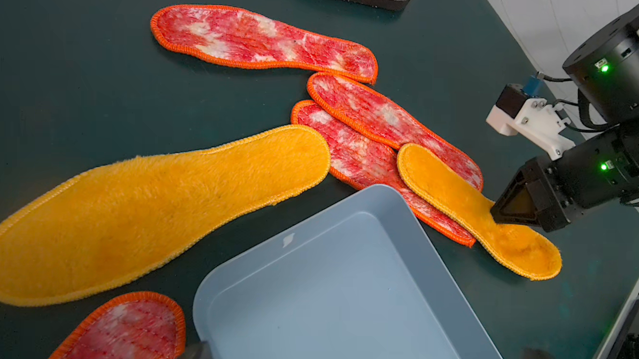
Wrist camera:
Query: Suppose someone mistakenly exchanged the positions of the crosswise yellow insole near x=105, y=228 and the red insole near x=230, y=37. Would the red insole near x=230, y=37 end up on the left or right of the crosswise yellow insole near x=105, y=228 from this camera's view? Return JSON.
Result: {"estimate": "left"}
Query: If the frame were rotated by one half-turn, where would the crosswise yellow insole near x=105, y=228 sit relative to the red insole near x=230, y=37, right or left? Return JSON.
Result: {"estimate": "right"}
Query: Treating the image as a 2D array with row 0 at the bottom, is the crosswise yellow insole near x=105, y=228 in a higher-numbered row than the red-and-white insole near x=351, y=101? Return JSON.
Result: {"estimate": "no"}
